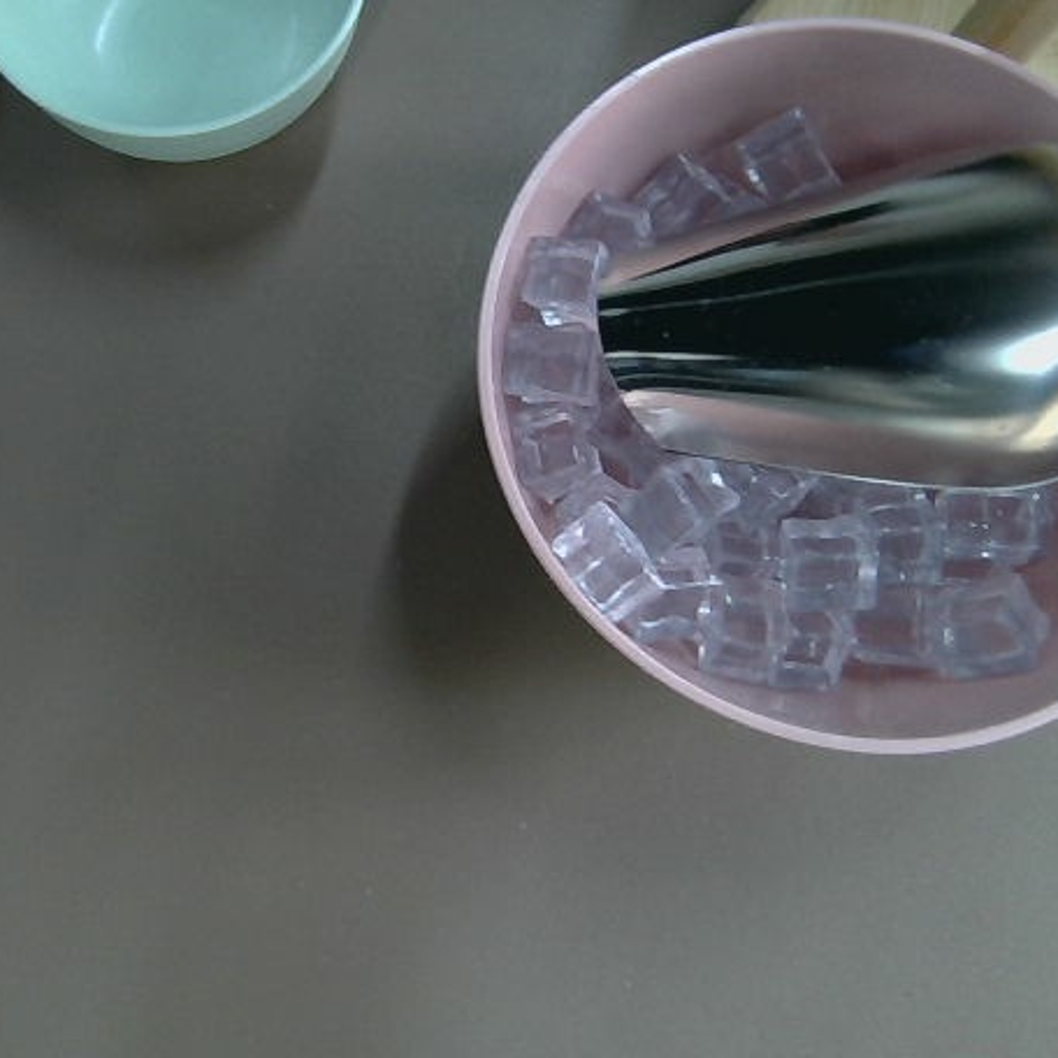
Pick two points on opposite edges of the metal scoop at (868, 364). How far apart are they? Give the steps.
Real size ≈ 7.5 cm
Edges: (868, 196), (868, 476)
Apparent size = 476 − 196 = 280 px
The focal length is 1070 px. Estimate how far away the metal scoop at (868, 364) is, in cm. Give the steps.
Depth = focal length × real size ÷ apparent size = 1070 × 7.5 ÷ 280 = 28.7 cm
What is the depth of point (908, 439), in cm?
28.4
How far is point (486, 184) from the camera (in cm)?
39.2
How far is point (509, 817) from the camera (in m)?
0.350
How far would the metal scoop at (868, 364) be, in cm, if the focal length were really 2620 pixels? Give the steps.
Depth = focal length × real size ÷ apparent size = 2620 × 7.5 ÷ 280 = 70.2 cm
